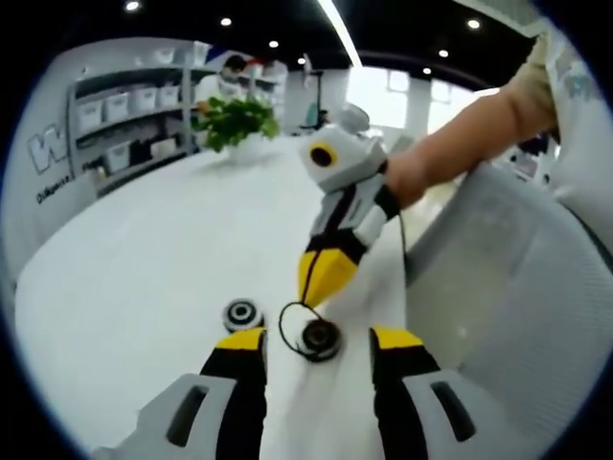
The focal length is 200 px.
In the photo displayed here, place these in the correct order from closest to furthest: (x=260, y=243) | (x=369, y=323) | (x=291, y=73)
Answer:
1. (x=369, y=323)
2. (x=260, y=243)
3. (x=291, y=73)

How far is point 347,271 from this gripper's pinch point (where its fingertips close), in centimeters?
5.3

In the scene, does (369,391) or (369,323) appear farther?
(369,323)

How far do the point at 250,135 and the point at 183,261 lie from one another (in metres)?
0.626

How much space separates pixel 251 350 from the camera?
82 mm

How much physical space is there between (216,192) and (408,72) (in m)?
5.352

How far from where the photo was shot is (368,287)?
24.5 cm

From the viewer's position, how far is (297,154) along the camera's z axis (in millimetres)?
936

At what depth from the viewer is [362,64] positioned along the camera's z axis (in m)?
3.506

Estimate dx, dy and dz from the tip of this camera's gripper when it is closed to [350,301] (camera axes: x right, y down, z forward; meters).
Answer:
(0.039, 0.018, 0.112)

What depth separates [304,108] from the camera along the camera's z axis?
4.323 meters

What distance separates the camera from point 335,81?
3912mm

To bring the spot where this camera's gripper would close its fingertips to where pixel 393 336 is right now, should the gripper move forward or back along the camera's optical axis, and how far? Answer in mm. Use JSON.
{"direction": "back", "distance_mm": 26}

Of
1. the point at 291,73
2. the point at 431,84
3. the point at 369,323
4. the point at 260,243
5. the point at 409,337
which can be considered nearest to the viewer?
the point at 409,337

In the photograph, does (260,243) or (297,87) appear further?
(297,87)

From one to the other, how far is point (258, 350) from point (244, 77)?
3749mm

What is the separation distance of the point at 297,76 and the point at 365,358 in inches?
221.40

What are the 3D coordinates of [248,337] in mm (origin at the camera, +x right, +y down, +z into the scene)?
(-34, 53, 93)

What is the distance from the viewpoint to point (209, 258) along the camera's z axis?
0.915 feet

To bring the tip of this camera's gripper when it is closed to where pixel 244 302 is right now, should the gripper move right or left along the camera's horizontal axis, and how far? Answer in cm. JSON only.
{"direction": "left", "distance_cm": 7.6}

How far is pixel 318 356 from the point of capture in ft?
0.519

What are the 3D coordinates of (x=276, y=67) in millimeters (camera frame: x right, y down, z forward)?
(-782, -3502, 3117)

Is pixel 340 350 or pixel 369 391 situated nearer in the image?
pixel 369 391

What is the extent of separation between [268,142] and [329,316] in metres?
1.416

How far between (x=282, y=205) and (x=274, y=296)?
248mm

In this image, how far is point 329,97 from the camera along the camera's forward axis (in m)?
4.128

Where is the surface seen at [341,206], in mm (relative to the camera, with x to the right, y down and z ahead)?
(28, -30, 205)
